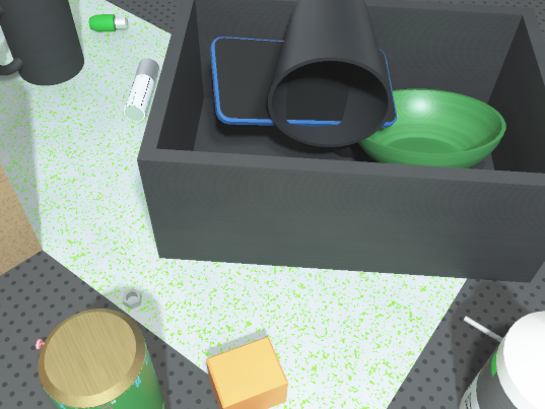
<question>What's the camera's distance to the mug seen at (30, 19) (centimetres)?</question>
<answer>~56.4 centimeters.</answer>
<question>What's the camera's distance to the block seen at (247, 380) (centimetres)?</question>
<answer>~40.4 centimeters.</answer>
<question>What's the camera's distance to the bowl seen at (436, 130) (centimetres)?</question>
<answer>~54.3 centimeters.</answer>
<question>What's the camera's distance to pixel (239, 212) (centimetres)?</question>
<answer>~44.7 centimeters.</answer>
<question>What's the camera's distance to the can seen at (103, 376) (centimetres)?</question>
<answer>~30.4 centimeters.</answer>
